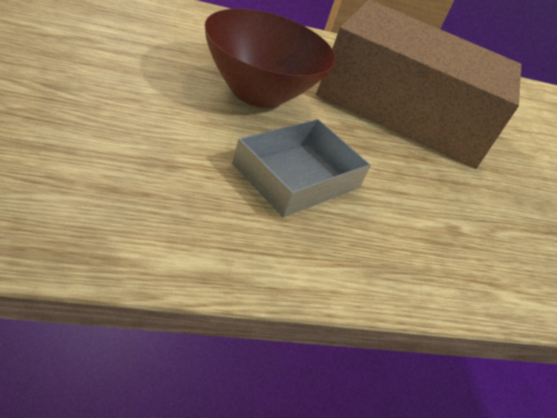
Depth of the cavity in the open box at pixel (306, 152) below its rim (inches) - 1.1in
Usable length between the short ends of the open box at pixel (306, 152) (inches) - 4.1in
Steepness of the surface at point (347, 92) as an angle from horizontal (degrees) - 90°
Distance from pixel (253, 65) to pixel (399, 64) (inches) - 7.0in
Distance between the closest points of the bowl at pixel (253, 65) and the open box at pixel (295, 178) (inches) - 1.5in
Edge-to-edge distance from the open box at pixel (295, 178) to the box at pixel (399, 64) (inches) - 4.1in
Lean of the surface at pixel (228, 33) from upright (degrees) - 30°
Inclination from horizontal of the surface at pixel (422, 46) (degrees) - 0°
